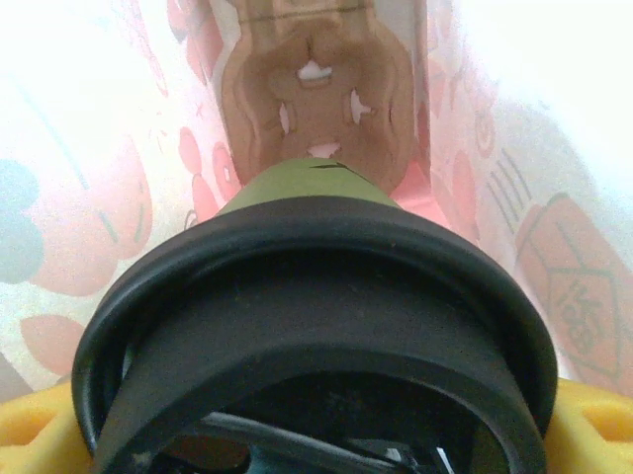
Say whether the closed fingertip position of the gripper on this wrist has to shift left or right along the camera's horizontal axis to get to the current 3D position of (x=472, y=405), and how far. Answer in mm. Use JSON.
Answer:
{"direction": "right", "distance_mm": 21}

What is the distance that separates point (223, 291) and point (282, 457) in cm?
3.3

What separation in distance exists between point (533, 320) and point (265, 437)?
48 millimetres

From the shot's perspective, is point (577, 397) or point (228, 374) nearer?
point (228, 374)

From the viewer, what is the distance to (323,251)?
62 millimetres

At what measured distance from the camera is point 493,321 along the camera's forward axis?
0.068 m

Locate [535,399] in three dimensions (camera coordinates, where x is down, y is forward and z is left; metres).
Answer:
(0.029, 0.071, -0.040)

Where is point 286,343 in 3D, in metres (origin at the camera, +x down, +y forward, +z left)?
(0.013, 0.049, 0.004)

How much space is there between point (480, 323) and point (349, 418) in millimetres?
28

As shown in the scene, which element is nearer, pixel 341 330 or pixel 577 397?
pixel 341 330

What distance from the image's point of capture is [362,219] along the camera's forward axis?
59 millimetres

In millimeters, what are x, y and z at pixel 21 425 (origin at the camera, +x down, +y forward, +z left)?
(33, 69, 53)

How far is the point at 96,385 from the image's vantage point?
6.7cm

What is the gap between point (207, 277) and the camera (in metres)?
0.063

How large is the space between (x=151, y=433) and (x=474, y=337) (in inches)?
1.91

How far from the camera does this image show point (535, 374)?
6.8 cm

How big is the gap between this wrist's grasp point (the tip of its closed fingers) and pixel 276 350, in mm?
50

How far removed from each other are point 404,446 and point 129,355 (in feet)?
0.172

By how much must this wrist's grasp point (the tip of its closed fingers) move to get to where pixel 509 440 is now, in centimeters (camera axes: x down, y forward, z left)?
(-0.6, -3.7, -2.8)

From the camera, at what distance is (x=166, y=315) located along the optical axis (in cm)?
6.3

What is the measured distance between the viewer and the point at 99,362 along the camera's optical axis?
65mm

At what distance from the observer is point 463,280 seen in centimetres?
6.4
